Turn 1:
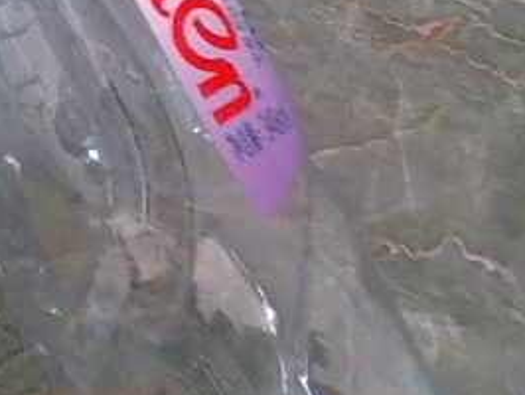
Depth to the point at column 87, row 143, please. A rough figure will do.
4 inches
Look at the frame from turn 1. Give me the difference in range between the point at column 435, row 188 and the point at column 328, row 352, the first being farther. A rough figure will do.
2 inches
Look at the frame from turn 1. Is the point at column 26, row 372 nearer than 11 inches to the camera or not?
yes
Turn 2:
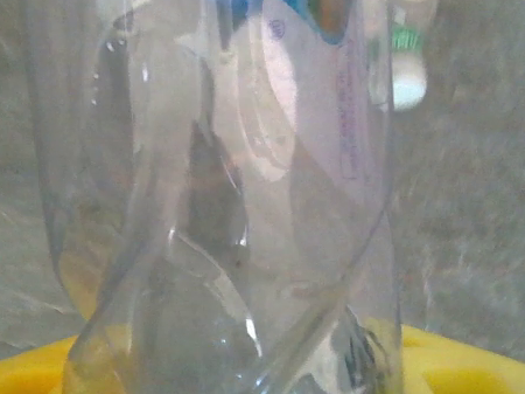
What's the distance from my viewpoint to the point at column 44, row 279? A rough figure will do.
10 inches
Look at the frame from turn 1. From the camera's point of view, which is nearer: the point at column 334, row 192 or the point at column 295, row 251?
the point at column 295, row 251
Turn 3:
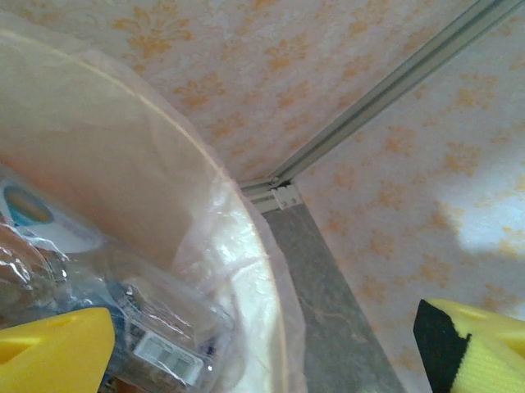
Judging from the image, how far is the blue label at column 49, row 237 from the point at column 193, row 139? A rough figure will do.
4 inches
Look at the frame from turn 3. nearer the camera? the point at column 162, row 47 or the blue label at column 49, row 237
the blue label at column 49, row 237
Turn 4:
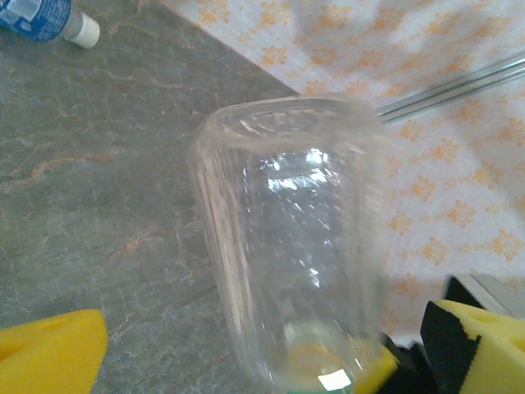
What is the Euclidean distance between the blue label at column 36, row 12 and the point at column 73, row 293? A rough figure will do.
10 inches
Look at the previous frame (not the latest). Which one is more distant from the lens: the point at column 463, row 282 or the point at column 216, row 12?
the point at column 463, row 282
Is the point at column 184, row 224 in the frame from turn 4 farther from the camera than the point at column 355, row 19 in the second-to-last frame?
yes
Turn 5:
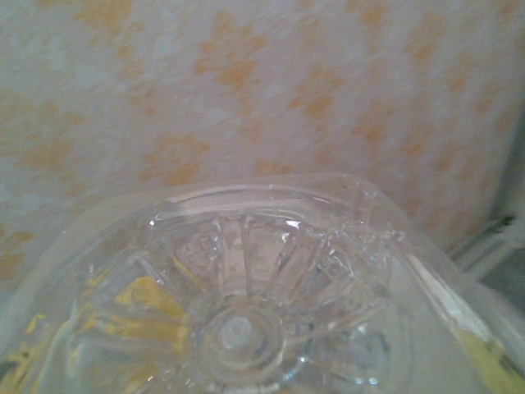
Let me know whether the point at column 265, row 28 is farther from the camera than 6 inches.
yes
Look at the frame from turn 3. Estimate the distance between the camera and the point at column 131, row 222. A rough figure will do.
9 inches
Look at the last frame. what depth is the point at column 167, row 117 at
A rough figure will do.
9 inches
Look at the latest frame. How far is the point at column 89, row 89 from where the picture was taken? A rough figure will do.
8 inches
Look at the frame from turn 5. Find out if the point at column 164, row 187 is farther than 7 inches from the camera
yes
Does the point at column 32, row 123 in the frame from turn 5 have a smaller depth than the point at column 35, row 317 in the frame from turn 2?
yes
